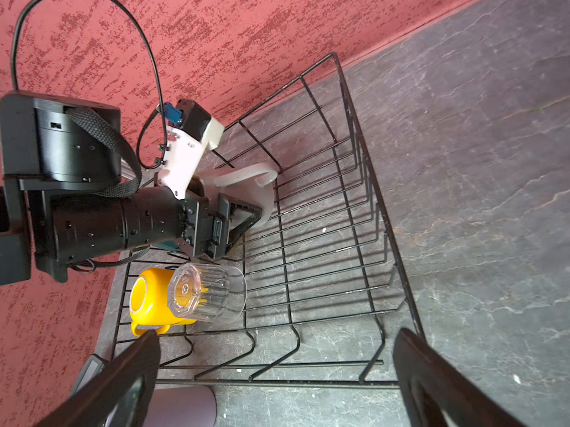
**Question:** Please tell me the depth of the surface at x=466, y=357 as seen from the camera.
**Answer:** I'd say 24.8 cm.

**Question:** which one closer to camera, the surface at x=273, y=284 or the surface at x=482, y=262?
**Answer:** The surface at x=482, y=262 is in front.

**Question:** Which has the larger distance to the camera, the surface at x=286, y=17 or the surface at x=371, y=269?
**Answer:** The surface at x=286, y=17 is the farther one.

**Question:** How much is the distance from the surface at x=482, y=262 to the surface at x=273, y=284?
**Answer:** Straight line: 25.3 cm.

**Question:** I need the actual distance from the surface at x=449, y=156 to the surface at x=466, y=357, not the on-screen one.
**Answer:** Roughly 21.0 cm in a straight line.

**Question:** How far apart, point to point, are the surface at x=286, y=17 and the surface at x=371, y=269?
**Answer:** Approximately 39.0 cm.

